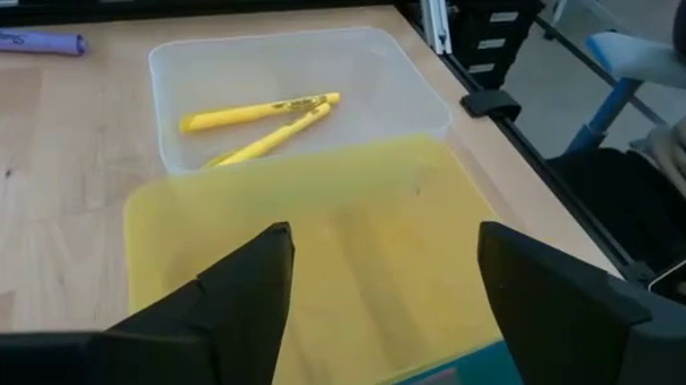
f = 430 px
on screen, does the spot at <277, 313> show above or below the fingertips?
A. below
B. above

A.

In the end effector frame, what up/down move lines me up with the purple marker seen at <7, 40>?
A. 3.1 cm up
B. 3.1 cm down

A.

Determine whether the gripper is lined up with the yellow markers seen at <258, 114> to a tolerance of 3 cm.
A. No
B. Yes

A.

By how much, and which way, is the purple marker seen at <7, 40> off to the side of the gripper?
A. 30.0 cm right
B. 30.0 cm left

B.

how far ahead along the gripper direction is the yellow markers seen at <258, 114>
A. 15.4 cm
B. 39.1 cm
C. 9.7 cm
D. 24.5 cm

D.

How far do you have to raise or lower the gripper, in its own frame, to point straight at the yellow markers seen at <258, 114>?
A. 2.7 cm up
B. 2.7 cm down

B.

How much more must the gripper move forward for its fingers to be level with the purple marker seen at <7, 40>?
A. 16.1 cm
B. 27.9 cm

B.

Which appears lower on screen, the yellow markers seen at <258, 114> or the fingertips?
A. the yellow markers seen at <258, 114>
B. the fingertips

B.

